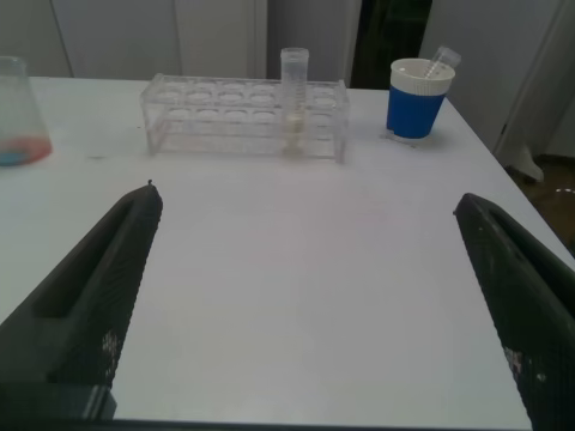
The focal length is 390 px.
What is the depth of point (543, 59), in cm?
138.0
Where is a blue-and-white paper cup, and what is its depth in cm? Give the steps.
Location: (416, 96)
Endpoints: (417, 137), (423, 59)
Apparent span = √((423 − 417)² + (137 − 59)²) = 78 px
Actual span ≈ 10.3 cm
Distance = focal length × actual span ÷ apparent span = 390 × 10.3 ÷ 78 = 51.5 cm
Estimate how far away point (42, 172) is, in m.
0.441
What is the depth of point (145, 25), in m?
1.287
